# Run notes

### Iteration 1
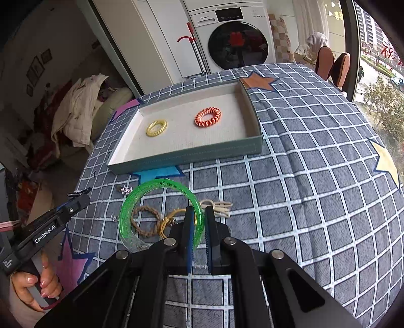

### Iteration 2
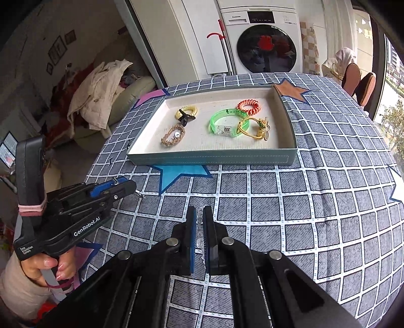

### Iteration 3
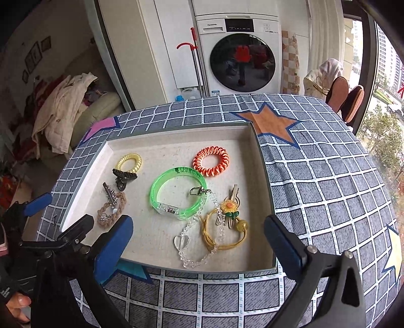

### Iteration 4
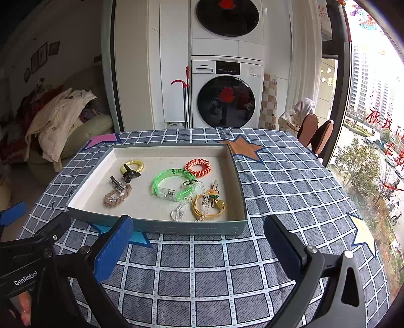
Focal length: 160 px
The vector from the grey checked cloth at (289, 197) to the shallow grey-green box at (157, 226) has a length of 24 centimetres.
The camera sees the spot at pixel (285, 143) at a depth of 44 centimetres.
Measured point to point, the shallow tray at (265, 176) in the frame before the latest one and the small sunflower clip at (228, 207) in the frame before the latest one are 6 centimetres apart.
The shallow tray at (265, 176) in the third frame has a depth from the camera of 17 centimetres.
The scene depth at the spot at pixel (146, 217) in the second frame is 22 centimetres.
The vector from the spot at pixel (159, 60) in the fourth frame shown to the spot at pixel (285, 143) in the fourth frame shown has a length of 118 centimetres.
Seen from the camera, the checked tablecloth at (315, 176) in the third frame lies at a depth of 18 centimetres.
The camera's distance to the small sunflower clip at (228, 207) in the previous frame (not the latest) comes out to 17 centimetres.
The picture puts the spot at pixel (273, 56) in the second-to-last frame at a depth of 80 centimetres.
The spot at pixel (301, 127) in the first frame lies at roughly 22 centimetres from the camera.
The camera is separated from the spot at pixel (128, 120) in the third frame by 39 centimetres.
